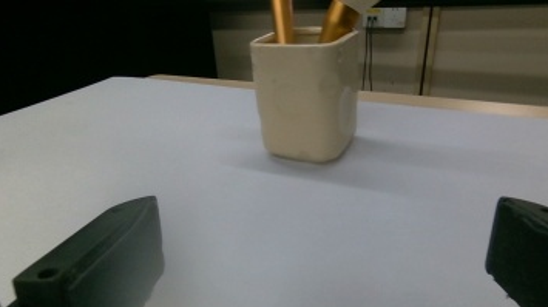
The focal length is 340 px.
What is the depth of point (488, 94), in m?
1.340
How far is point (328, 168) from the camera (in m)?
0.310
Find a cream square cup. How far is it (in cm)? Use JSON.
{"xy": [306, 71], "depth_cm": 26.7}
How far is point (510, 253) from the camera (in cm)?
8.1
